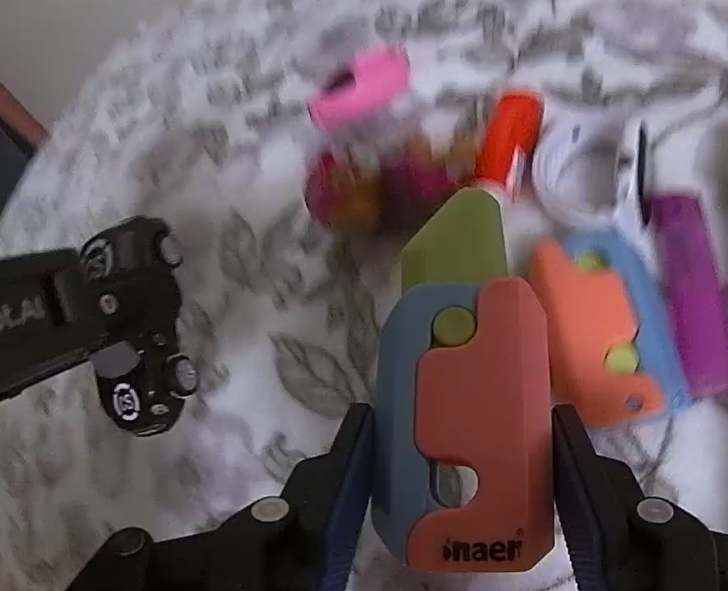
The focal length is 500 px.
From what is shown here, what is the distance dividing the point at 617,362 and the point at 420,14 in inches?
10.50

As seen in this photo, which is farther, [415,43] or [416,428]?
[415,43]

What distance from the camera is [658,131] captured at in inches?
7.13

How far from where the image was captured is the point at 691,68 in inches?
7.28

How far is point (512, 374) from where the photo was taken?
10.4cm

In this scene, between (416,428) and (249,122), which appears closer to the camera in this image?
(416,428)

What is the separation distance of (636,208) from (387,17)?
241mm

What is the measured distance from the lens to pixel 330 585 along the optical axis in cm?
7.2

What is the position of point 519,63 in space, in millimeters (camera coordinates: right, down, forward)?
(78, -124, 233)

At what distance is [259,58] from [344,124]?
0.152 m

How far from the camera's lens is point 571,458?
0.088 meters

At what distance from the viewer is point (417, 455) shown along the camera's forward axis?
103mm

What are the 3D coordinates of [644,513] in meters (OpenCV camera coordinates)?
(0.044, 0.037, 0.066)

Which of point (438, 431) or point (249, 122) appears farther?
point (249, 122)

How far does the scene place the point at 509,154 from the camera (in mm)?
187

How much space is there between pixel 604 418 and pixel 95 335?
0.151 m

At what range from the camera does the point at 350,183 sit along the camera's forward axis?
20.8cm

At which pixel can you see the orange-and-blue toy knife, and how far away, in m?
[467,420], 0.102 m
